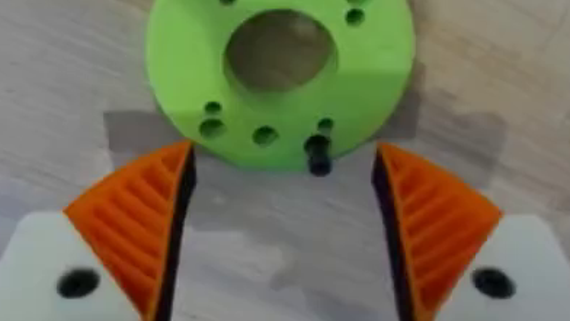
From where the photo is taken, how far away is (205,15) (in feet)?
0.554

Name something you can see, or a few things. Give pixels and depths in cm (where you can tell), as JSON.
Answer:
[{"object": "tiny black screw", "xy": [319, 160], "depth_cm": 20.7}, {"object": "green ring", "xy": [281, 38]}]

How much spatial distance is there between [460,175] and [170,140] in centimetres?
12.2

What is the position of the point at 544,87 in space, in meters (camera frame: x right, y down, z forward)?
(0.100, -0.028, 0.208)

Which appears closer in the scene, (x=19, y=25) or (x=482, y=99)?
(x=19, y=25)

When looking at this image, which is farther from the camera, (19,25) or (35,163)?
(35,163)

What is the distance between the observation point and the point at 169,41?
17.4 cm

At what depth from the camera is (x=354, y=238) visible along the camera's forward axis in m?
0.246

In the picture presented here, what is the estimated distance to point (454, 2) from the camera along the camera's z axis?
0.613ft

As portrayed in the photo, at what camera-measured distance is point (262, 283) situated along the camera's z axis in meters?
0.259

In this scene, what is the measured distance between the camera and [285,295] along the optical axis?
0.264 metres

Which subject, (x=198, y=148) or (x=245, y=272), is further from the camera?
(x=245, y=272)

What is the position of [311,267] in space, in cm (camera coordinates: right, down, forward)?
(1.3, 5.1, 25.5)

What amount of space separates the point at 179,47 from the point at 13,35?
61 mm

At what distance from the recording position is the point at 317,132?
0.197 metres

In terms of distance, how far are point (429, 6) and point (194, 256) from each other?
0.487 ft

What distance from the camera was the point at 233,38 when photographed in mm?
188

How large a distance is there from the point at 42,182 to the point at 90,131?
34mm
